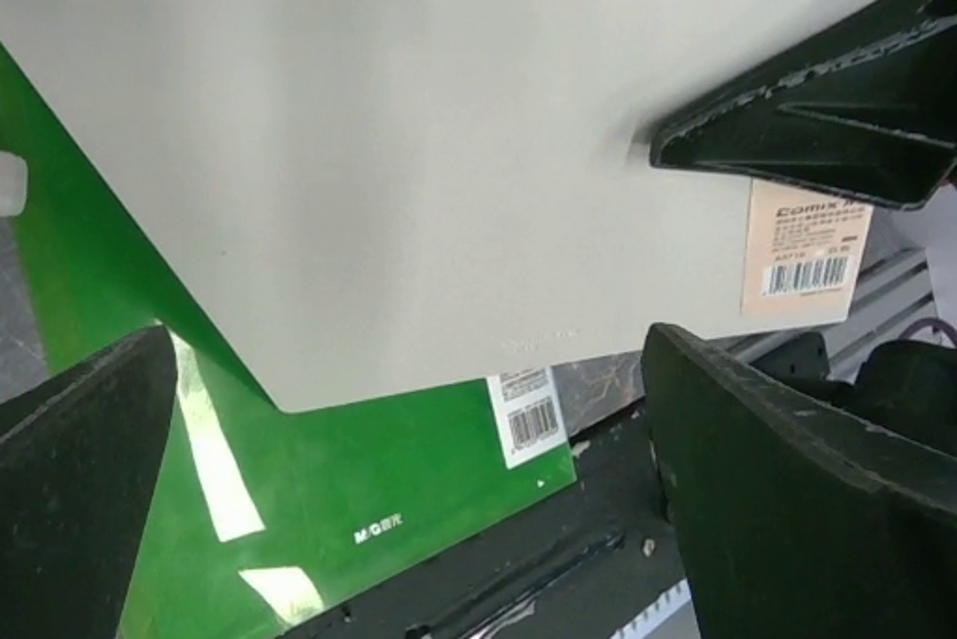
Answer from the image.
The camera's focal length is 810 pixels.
With the wrist camera held in place, toward which side should the barcode label @ (811, 276) be moved to centre it horizontally in the image?

left

In this frame, does nudging the green book @ (309, 501) right put more distance between it and the gripper? Return a boolean.

false

To reach the green book @ (309, 501) in this image, which way should the barcode label @ (811, 276) go vertically?

down

